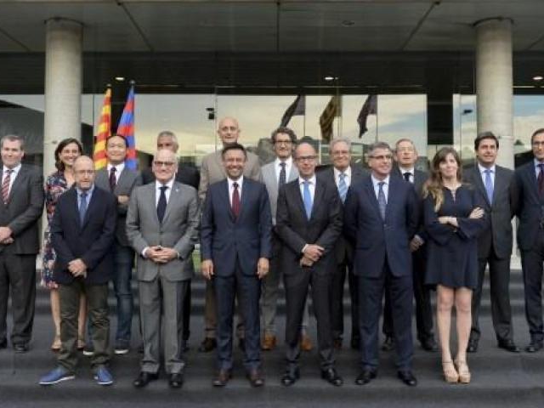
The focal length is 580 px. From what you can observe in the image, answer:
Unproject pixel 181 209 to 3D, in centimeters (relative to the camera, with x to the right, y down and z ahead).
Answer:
(-72, 4, 467)

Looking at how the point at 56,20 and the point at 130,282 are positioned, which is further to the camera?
the point at 56,20

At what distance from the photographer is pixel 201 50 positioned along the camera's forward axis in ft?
42.5

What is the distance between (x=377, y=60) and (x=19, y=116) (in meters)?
8.55

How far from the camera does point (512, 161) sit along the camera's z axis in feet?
34.5

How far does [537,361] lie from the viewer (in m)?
5.02

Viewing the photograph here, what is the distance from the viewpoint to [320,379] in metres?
4.81

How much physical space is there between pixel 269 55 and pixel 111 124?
13.2 ft

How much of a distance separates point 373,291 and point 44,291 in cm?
420

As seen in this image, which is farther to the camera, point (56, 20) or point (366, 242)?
point (56, 20)

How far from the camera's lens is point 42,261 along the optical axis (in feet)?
17.2

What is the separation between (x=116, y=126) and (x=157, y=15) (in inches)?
160

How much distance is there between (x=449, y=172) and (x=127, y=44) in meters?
9.35

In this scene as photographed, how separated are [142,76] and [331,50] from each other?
440 cm

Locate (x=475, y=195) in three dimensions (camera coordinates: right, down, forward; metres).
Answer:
(1.70, -0.07, 4.85)

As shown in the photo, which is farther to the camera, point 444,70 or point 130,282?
point 444,70

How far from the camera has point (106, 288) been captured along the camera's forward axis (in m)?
4.79

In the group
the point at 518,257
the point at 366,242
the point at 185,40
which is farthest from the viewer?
the point at 185,40

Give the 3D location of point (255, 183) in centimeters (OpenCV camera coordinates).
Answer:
(-13, -17, 474)

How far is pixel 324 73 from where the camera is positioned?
534 inches

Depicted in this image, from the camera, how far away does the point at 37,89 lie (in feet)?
45.8

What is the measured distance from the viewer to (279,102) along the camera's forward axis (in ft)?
45.0

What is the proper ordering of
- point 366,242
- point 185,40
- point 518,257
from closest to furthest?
point 366,242
point 518,257
point 185,40
